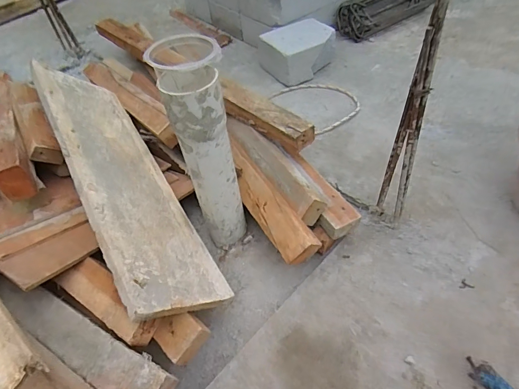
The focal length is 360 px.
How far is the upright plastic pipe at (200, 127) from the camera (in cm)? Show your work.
Opposite edges: (167, 36), (242, 237)
Physical size ≈ 35.9 cm
Apparent size = √((242 - 167)² + (237 - 36)²) = 215 px
Depth = focal length · physical size / apparent size = 360 · 35.9 / 215 = 60.1 cm
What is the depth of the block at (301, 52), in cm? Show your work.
Opposite edges: (257, 52), (334, 52)
Physical size ≈ 23.2 cm
Apparent size = 334 - 257 = 77 px
Depth = focal length · physical size / apparent size = 360 · 23.2 / 77 = 108.5 cm
